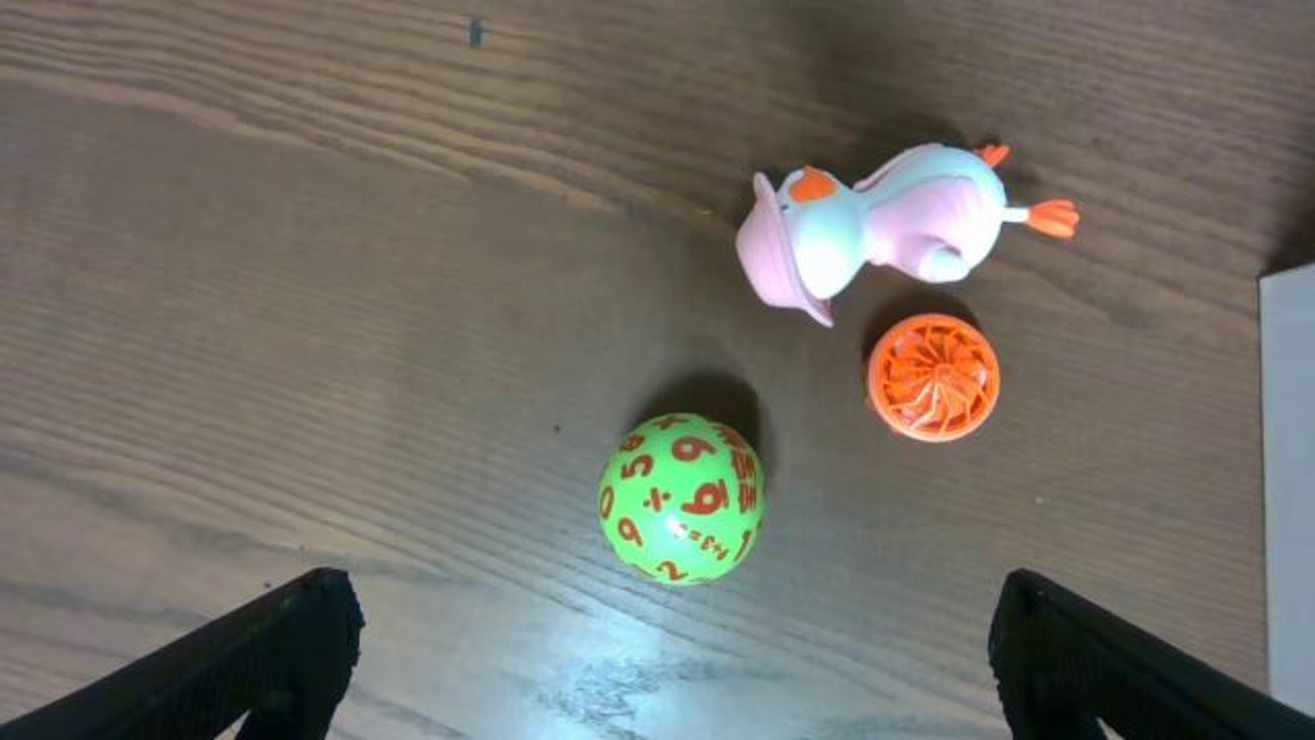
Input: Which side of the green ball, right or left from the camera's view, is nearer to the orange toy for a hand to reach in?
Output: Right
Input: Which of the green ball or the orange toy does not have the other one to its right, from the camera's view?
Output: The orange toy
